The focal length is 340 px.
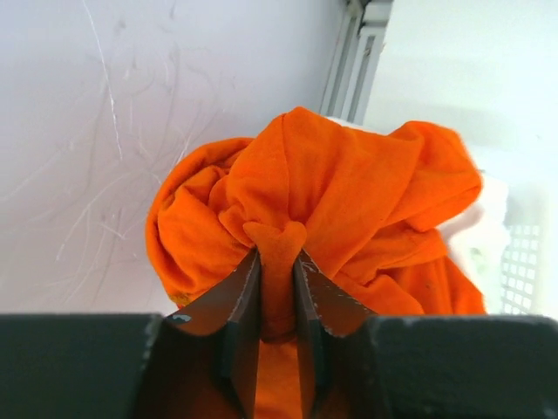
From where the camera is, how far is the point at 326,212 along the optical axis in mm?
154

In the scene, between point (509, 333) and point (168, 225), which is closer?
point (509, 333)

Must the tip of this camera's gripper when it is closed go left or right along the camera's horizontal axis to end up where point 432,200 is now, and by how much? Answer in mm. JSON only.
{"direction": "right", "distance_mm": 78}

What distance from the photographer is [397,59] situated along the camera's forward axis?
1.252ft

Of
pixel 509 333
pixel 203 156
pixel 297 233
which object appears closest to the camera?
pixel 509 333

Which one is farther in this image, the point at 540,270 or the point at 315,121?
the point at 540,270

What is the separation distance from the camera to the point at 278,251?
132mm

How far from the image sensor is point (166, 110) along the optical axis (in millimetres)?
242

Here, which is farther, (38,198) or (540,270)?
(540,270)

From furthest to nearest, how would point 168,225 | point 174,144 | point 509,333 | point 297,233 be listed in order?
point 174,144
point 168,225
point 297,233
point 509,333

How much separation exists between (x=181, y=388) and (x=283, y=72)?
36.3 cm

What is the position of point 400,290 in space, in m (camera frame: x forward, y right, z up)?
(0.170, 0.060, -0.037)

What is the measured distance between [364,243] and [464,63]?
0.299 metres

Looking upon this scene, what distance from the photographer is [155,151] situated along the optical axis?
0.242 m

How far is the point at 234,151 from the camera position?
194mm

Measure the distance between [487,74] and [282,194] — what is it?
30.9 cm

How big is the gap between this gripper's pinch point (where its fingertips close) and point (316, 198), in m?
0.032

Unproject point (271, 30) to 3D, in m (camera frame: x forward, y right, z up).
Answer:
(0.322, -0.009, 0.175)

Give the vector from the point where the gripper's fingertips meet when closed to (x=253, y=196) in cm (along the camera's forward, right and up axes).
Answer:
(0.1, -1.0, 2.5)

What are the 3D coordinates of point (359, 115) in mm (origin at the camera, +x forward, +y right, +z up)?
(403, 93, 117)

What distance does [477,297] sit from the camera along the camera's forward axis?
0.189m

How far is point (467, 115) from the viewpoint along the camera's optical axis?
345 mm

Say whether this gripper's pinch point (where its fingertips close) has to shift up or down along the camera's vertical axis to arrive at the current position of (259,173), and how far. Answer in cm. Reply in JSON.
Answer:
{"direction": "up", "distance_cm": 3.6}

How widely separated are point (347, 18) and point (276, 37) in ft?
0.517

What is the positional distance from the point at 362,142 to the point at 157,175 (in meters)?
0.152

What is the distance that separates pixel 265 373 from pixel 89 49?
0.617ft

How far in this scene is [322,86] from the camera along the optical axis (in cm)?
44.4
